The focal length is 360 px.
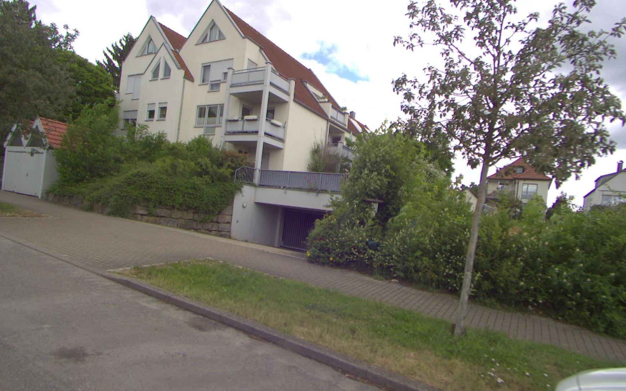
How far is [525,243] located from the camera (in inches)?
255

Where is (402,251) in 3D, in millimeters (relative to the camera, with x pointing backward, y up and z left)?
(-7851, -1193, -1972)

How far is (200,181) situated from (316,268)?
10.4m

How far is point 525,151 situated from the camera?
3.21 m

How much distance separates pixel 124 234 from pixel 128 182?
5529 mm

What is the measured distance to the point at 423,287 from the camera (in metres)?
7.19

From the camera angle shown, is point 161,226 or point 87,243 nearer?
point 87,243

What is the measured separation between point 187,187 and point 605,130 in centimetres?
1530

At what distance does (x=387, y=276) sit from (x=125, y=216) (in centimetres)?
1126

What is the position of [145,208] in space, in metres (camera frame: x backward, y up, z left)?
(-14.79, -0.52, 6.92)

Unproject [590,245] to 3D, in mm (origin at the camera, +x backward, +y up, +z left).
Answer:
(-5936, -813, -4666)

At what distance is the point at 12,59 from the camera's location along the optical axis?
35.9 feet

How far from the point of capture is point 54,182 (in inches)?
685

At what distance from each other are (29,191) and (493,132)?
2106 centimetres

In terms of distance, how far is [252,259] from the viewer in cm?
846

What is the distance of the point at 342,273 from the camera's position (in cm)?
793

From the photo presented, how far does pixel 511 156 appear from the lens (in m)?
4.31

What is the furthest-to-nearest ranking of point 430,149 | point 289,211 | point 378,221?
point 289,211 → point 378,221 → point 430,149

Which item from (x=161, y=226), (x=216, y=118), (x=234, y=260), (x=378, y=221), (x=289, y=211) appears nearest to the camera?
(x=234, y=260)

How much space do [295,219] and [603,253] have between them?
18077 millimetres

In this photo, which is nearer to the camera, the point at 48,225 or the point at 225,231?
the point at 48,225

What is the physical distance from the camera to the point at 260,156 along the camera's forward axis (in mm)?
19484

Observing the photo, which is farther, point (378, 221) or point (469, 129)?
point (378, 221)
